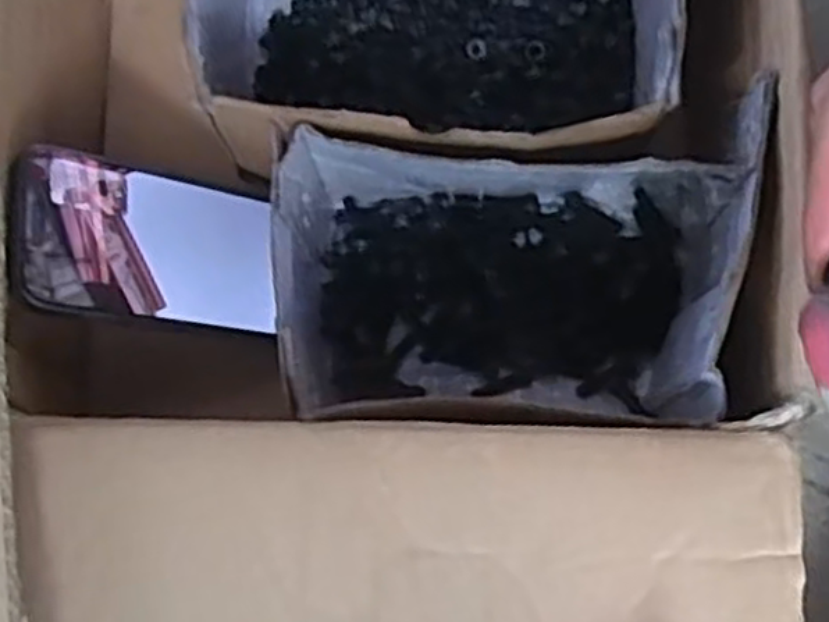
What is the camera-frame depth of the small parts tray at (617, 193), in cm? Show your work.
Opposite edges: (272, 253), (751, 253)
Actual size across the line of sight ≈ 21.1 cm
Size in pixels = 751 - 272 = 479 px
Focal length ≈ 990 px
Distance from the camera = focal length · actual size / size in pixels = 990 · 21.1 / 479 = 43.6 cm
